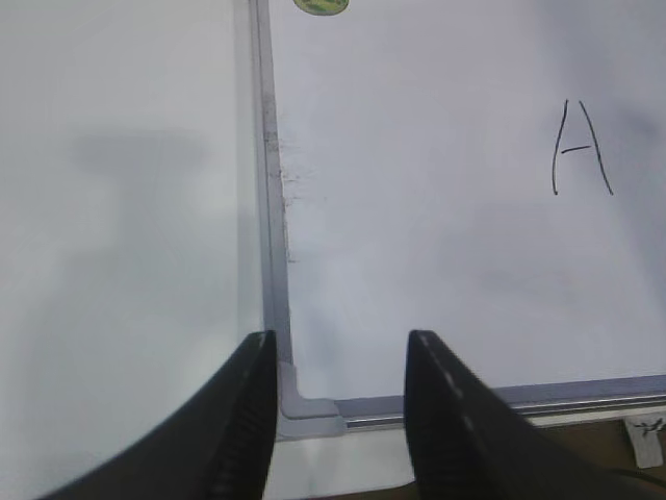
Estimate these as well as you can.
What depth would a depth sensor at the camera report for the spot at pixel 546,281? Roughly is fine. 37 centimeters.
Report the depth value at the spot at pixel 553,55. Roughly is fine. 50 centimeters.
Need the farther of the spot at pixel 462,189 and the spot at pixel 182,465 from the camera. The spot at pixel 462,189.
